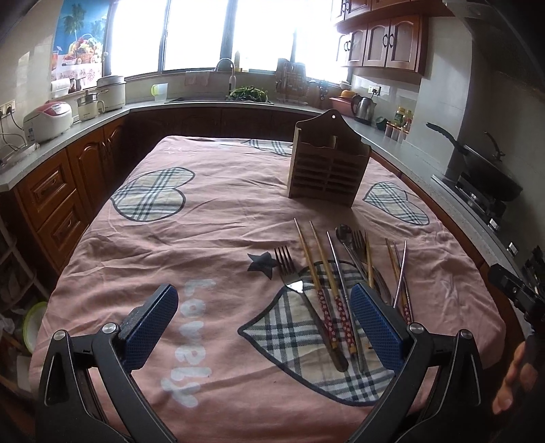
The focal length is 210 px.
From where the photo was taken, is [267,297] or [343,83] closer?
[267,297]

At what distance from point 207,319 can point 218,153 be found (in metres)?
0.48

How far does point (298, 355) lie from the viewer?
179 millimetres

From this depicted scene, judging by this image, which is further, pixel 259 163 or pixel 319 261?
pixel 259 163

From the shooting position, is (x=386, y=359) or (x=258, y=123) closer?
(x=386, y=359)

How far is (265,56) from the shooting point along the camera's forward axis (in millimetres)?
1597

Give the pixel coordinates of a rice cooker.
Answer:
[48,119]

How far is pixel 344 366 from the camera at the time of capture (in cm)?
17.1

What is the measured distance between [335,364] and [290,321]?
0.232 ft

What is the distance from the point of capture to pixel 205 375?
0.15m

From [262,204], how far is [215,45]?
2103 millimetres

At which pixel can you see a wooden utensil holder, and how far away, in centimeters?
(329, 164), 37.1 centimeters

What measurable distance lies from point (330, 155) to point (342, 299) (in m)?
0.25

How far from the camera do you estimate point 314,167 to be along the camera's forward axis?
37.9 centimetres

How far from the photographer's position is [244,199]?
38.6 centimetres

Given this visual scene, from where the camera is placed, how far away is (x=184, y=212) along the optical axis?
33.9 centimetres

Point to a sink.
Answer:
(200, 98)

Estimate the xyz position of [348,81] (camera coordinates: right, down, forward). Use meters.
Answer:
(0.925, -1.531, 1.745)

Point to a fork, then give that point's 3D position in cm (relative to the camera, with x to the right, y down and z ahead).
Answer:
(290,273), at (3.6, 6.4, 26.7)

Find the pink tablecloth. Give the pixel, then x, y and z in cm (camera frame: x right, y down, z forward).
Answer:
[211, 218], at (-8.2, -0.8, 33.4)

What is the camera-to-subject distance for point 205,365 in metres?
0.16

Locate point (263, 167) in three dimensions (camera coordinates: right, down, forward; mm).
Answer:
(2, -142, 516)
